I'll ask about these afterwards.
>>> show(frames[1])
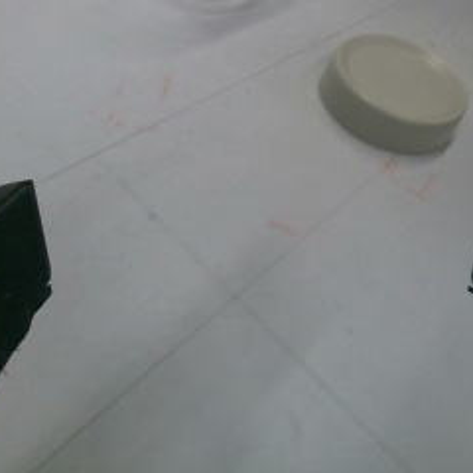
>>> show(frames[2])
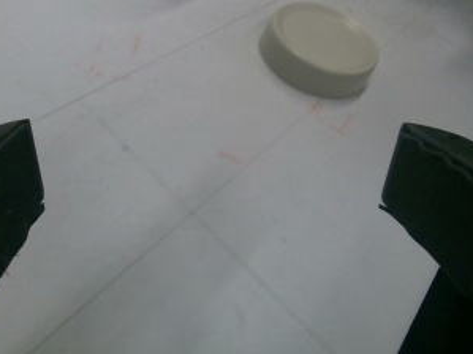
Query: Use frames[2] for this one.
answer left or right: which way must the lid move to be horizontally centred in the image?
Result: left
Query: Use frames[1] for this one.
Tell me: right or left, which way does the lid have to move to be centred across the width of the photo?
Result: left
